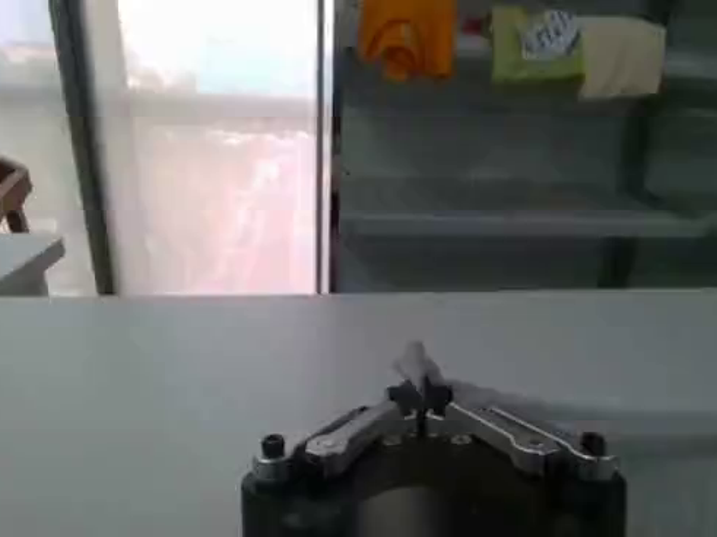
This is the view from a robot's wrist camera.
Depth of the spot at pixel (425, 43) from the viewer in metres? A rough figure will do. Approximately 0.9 metres.
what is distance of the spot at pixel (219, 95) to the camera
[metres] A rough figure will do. Somewhere near 1.5 metres.
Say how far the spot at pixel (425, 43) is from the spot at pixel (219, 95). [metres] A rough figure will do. Close to 0.8 metres.
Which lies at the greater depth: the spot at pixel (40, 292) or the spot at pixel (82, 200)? The spot at pixel (82, 200) is further.
